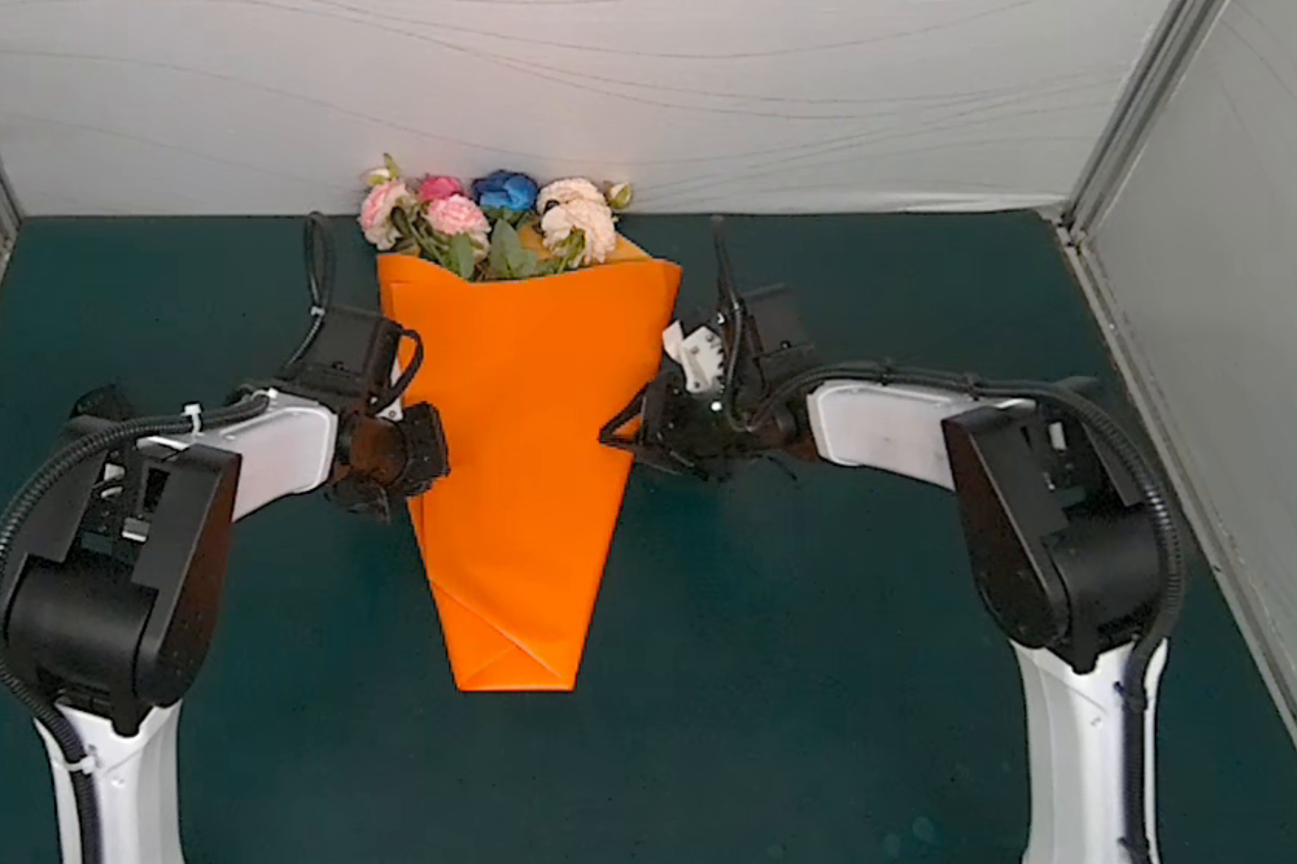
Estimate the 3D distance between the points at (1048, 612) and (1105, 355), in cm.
67.3
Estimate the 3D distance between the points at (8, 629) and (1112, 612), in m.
0.55
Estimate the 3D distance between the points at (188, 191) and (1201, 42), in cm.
102.8
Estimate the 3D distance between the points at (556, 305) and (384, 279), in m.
0.17
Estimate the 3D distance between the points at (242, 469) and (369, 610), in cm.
43.0
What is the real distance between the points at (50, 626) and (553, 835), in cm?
46.7
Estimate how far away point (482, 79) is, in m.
1.13
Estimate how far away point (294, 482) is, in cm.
71.4
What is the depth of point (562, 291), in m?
1.13
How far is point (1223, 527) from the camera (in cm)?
105.8
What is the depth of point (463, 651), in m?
0.92
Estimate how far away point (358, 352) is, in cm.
84.5
